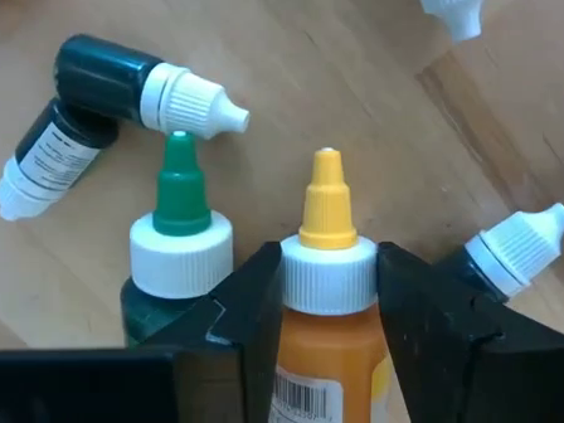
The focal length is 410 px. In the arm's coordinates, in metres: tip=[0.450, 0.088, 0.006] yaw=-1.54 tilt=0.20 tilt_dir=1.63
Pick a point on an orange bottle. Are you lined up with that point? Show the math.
Orange bottle: at (332, 372)
Going straight down, the gripper lands at: (339, 265)
Offset right in the image ≈ 0.002 m
Offset up in the image ≈ -0.014 m
Image right, in the arm's axes = (cos(yaw), sin(yaw)) = (cos(-1.54), sin(-1.54)) = (0.031, -1.000)
Image up, in the arm's axes = (-sin(yaw), cos(yaw)) = (1.000, 0.031)
Move = offset right * image right + offset up * image up = 0.002 * (0.031, -1.000) + (-0.014) * (1.000, 0.031) = (-0.014, -0.002) m
Goal = tip + move = (0.450, 0.088) + (-0.014, -0.002) = (0.436, 0.086) m
Length of the move = sqrt((-0.014)^2 + (-0.002)^2) = 0.014 m
Lined up (within 0.02 m)? 0.014 < 0.02, so yes
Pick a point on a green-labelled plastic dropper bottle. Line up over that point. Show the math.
Green-labelled plastic dropper bottle: at (181, 236)
Going straight down, the gripper lands at: (339, 265)
Offset right in the image ≈ -0.037 m
Offset up in the image ≈ 0.013 m
Image right, in the arm's axes = (cos(yaw), sin(yaw)) = (cos(-1.54), sin(-1.54)) = (0.031, -1.000)
Image up, in the arm's axes = (-sin(yaw), cos(yaw)) = (1.000, 0.031)
Move = offset right * image right + offset up * image up = -0.037 * (0.031, -1.000) + 0.013 * (1.000, 0.031) = (0.012, 0.037) m
Goal = tip + move = (0.450, 0.088) + (0.012, 0.037) = (0.462, 0.125) m
Length of the move = sqrt(0.012^2 + 0.037^2) = 0.039 m
Lined up to begin with (within 0.02 m)? 0.039 >= 0.02, so no
